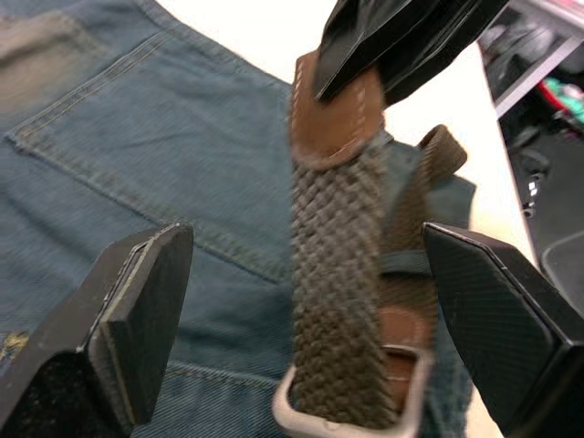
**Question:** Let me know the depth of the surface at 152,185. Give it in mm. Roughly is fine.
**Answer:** Roughly 202 mm

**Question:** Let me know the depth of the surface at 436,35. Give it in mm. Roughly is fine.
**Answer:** Roughly 101 mm

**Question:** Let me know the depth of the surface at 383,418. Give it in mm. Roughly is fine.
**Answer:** Roughly 108 mm

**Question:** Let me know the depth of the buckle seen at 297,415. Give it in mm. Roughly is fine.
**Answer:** Roughly 129 mm

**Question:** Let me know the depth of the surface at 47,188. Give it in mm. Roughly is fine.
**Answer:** Roughly 183 mm

